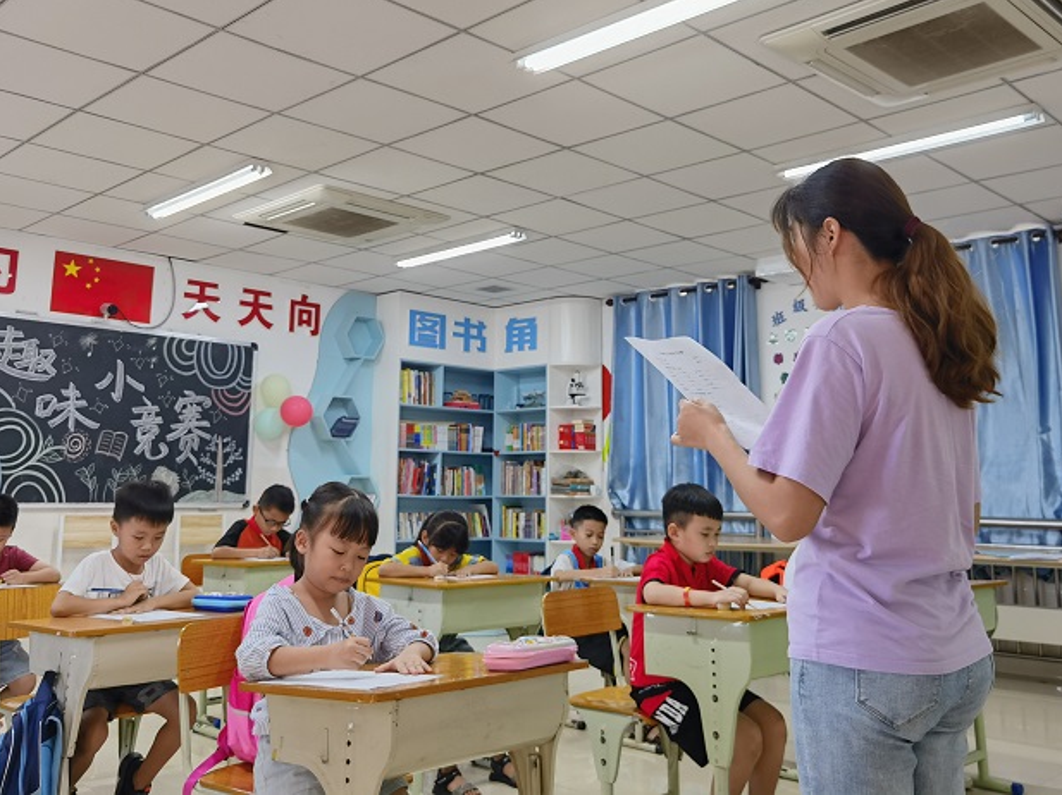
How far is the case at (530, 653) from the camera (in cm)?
237.0
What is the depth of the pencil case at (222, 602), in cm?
319.8
